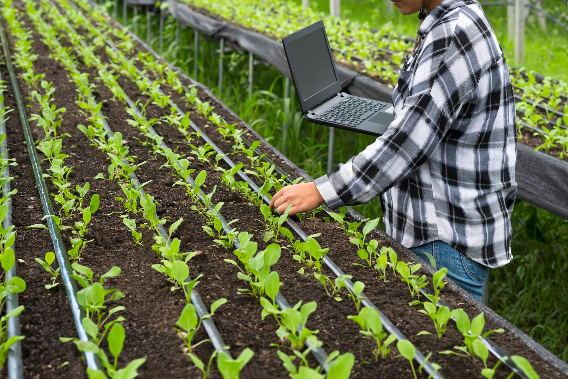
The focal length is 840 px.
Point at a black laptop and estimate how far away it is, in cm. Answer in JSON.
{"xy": [329, 86], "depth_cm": 230.1}
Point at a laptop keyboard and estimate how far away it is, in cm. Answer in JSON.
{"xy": [351, 111], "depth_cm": 219.8}
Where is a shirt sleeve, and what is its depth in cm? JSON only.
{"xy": [410, 126], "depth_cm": 170.8}
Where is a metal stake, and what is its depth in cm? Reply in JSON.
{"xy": [285, 112], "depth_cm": 378.8}
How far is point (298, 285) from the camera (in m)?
1.711
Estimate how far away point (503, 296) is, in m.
2.880
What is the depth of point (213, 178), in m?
2.208
